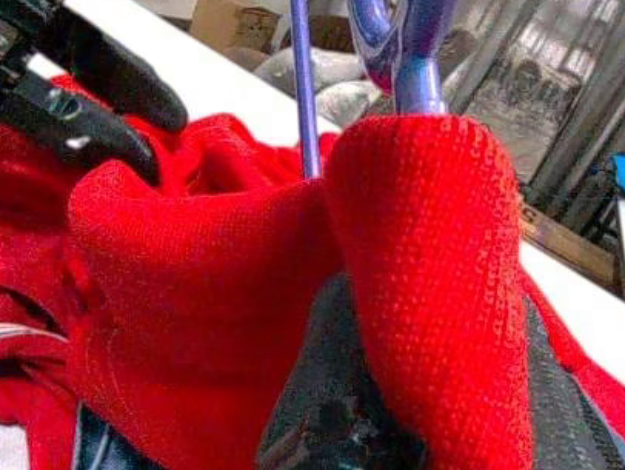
The range from the camera to the spot at pixel (16, 10) is 24.5 centimetres.
The range from the camera to the spot at pixel (66, 332) is 25.6 centimetres.
The range from the camera to the spot at pixel (397, 93) is 8.0 centimetres.
The range from the camera to the spot at pixel (30, 278) is 26.7 centimetres.
